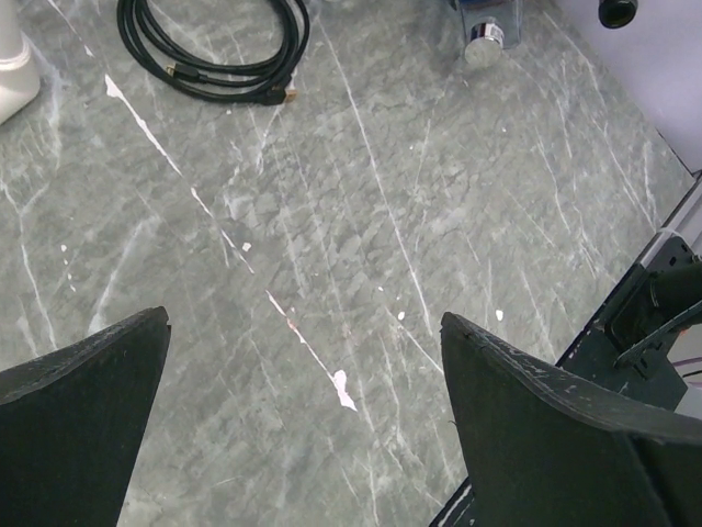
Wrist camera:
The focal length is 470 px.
[request] What's the camera's distance to the surface at <587, 435>? Round it.
[reply] approximately 0.07 m
[request] Is the surface at <508, 154> more distant from the camera than 0.4 m?
[reply] yes
[request] I'd like the distance from the camera to the surface at <630, 174>. Round it.
[reply] approximately 0.62 m
